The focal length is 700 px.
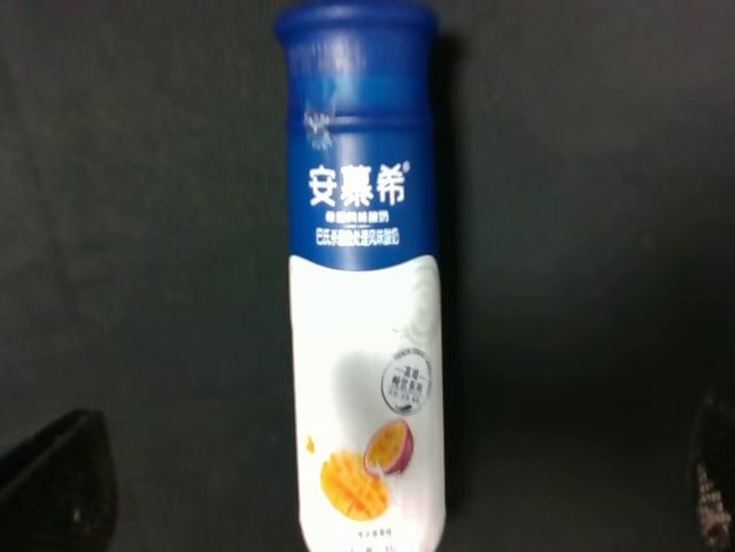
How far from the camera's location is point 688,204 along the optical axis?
252 millimetres

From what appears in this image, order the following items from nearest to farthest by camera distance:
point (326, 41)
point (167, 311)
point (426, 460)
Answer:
point (326, 41), point (426, 460), point (167, 311)

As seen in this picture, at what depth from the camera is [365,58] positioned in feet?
0.654

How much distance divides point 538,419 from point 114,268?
0.545 feet

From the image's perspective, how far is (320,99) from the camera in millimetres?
204

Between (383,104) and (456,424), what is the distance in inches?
5.00

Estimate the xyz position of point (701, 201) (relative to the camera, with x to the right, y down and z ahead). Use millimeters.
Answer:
(120, -25, 252)

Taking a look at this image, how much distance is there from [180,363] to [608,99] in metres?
0.179

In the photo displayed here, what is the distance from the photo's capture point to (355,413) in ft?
0.717

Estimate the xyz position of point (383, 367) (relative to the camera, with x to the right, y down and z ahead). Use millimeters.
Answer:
(5, 29, 216)

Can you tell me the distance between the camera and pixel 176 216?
24.8 cm

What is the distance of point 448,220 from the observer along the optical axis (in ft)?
0.823

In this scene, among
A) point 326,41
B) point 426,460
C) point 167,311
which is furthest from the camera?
point 167,311

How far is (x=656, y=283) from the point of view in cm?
25.8

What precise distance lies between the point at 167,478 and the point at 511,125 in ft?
0.597

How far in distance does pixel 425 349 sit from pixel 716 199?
0.398ft

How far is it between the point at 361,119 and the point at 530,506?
165 mm

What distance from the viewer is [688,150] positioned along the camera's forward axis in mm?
248

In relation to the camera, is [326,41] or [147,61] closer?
[326,41]

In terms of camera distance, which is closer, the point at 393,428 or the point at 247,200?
the point at 393,428

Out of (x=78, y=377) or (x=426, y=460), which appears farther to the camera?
(x=78, y=377)

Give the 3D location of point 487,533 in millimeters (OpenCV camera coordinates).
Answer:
(47, 101, 274)

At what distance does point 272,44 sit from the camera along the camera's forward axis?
0.237 metres
